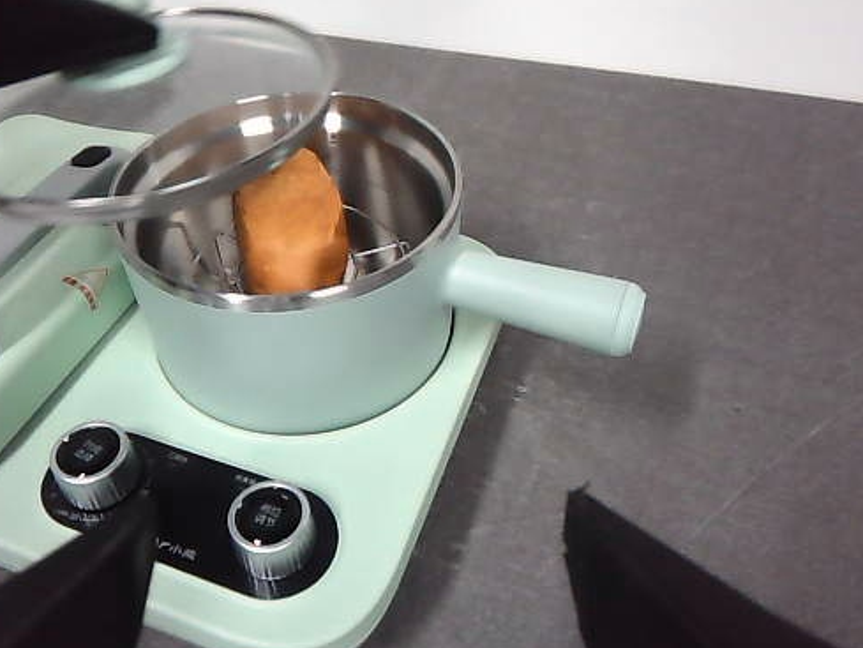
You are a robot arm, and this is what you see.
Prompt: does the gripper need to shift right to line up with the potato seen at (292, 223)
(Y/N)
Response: N.

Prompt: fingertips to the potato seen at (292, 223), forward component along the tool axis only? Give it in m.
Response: Approximately 0.232 metres.

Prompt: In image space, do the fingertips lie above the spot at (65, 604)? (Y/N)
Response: Y.

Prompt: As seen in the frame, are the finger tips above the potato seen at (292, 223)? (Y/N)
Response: N.

